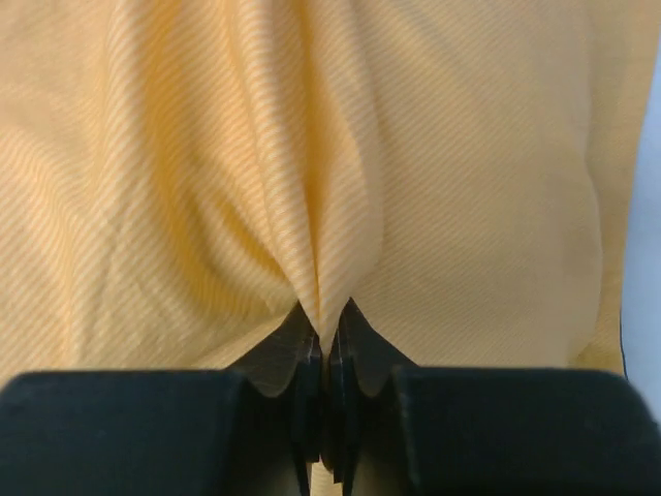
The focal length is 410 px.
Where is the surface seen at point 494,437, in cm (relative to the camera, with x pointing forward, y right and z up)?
(2.9, 1.2, -1.4)

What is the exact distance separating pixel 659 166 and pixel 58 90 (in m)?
0.365

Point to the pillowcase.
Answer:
[325, 207]

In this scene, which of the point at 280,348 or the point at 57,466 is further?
the point at 280,348

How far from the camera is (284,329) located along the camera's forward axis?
103mm

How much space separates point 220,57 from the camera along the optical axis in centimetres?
16.0

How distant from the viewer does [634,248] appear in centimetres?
28.7

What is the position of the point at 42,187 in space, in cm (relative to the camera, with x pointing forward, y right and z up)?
(17.0, -12.1, 2.5)

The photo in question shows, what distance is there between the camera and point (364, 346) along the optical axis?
90 millimetres

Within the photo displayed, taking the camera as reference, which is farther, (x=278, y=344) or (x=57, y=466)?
(x=278, y=344)

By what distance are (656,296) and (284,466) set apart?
1.088ft

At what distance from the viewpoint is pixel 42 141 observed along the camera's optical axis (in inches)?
6.81

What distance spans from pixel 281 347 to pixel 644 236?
1.005ft

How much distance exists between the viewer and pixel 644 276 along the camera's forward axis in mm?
288

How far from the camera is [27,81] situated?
176 millimetres

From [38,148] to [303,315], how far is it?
0.475ft

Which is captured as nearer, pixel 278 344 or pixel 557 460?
pixel 557 460

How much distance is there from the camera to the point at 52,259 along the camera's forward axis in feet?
0.554
